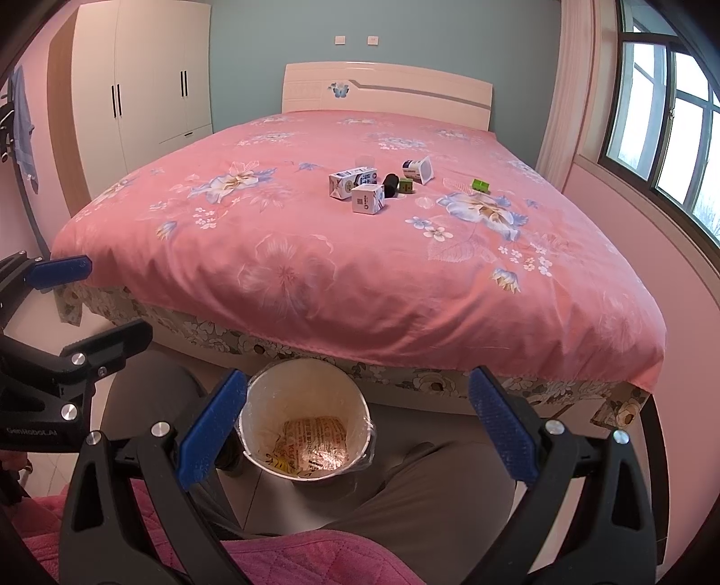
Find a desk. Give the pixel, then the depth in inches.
I can't tell, because I don't see any desk.

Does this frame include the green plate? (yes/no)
no

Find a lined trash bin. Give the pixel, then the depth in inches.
(306, 419), 27 in

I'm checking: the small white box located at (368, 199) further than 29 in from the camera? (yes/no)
no

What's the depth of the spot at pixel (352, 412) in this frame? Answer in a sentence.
Seen from the camera, the spot at pixel (352, 412) lies at a depth of 22 in.

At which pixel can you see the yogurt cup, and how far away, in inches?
(417, 170), 25 in

